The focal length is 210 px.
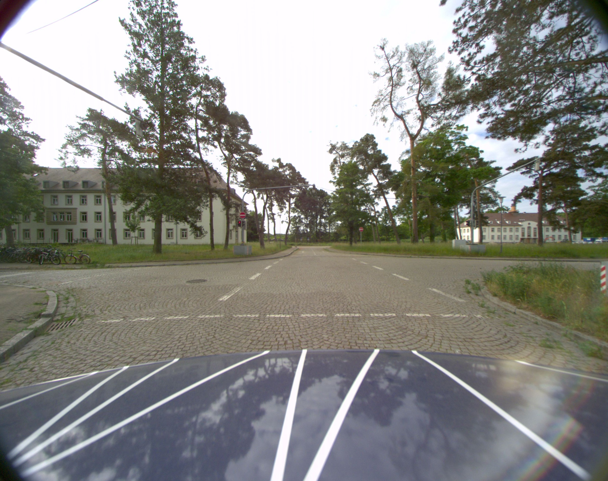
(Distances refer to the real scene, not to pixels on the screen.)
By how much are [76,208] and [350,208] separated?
2174 inches

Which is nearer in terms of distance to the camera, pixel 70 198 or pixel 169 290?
pixel 169 290

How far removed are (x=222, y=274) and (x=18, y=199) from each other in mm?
20539

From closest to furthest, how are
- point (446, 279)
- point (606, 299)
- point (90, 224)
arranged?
point (606, 299)
point (446, 279)
point (90, 224)

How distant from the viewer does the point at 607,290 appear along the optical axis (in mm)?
3899

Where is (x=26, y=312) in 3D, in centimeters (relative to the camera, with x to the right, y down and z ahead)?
(-679, 168, 520)

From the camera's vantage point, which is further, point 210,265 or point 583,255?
point 583,255

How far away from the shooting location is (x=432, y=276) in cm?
997

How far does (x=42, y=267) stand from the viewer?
13485 millimetres

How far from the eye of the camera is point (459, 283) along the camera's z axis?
27.8ft

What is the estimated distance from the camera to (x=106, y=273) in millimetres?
11193

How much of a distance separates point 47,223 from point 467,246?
240 ft

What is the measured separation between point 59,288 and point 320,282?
392 inches

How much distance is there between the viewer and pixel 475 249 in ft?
65.1

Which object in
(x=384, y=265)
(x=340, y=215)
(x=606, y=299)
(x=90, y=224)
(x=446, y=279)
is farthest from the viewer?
(x=90, y=224)

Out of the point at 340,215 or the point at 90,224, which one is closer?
the point at 340,215

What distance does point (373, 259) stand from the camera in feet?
63.3

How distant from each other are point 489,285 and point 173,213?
17.3 m

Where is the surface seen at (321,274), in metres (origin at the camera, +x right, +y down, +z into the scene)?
(0.82, 1.54, 10.50)

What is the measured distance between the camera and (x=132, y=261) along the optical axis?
50.6 ft

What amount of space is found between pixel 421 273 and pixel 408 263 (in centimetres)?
519

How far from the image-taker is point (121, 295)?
6886mm

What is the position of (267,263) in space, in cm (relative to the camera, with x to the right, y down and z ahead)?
(-273, 151, 1538)
